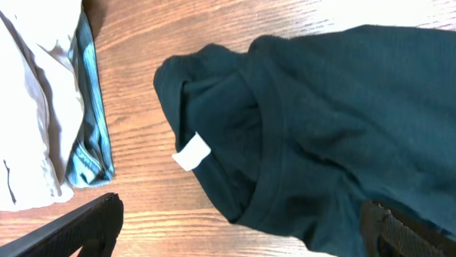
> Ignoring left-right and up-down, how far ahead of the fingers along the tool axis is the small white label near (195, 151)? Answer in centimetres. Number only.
15.5
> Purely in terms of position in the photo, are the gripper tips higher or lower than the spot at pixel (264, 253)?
higher
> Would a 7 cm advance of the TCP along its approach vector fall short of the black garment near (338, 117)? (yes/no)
yes
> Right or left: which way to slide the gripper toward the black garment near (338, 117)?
right
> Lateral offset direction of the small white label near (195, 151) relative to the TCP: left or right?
left
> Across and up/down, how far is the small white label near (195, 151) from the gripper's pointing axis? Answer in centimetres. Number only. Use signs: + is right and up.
[-5.1, -7.8]
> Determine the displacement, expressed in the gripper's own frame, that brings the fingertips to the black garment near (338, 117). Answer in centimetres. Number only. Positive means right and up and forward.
[9.0, -2.9, 14.0]
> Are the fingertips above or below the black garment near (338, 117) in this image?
below
